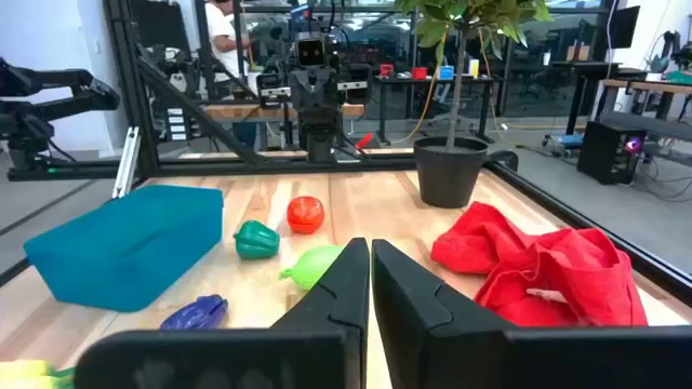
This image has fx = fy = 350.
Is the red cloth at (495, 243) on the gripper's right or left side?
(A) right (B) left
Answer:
A
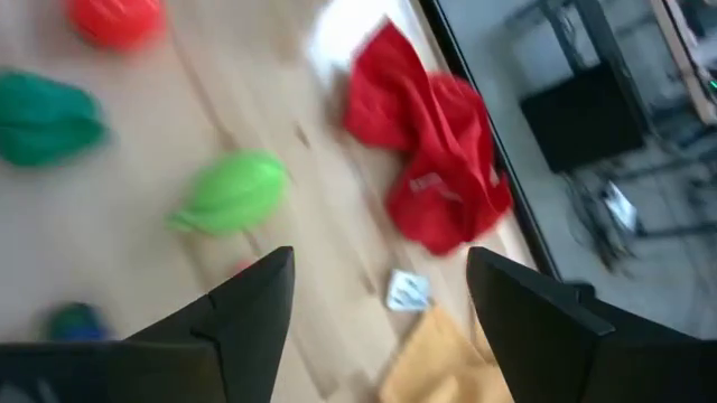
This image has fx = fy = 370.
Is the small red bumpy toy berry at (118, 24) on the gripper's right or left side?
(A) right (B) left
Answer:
B
